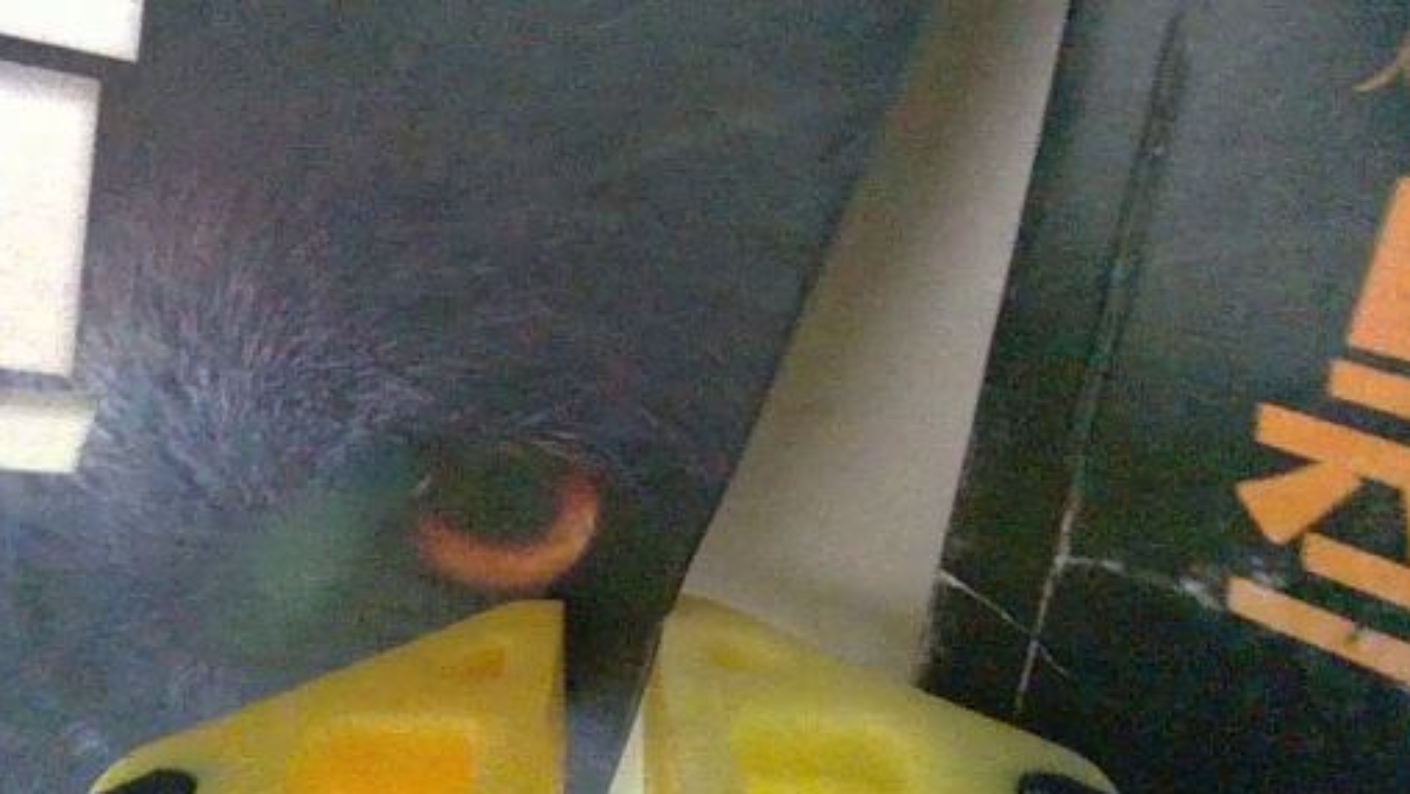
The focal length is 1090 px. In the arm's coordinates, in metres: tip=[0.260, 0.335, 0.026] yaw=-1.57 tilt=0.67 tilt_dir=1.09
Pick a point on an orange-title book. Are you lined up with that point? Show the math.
Orange-title book: pixel (1264, 295)
Spot straight below the gripper: (607, 656)
Offset right in the picture ≈ 0.045 m
Offset up in the picture ≈ 0.037 m
Picture right, in the arm's axes = (cos(yaw), sin(yaw)) = (cos(-1.57), sin(-1.57)) = (0.001, -1.000)
Picture up, in the arm's axes = (-sin(yaw), cos(yaw)) = (1.000, 0.001)
Move = offset right * picture right + offset up * picture up = 0.045 * (0.001, -1.000) + 0.037 * (1.000, 0.001) = (0.037, -0.045) m
New position = tip + move = (0.260, 0.335) + (0.037, -0.045) = (0.297, 0.290) m
Length of the move = sqrt(0.037^2 + (-0.045)^2) = 0.058 m
Lined up (within 0.02 m)? 0.058 >= 0.02, so no
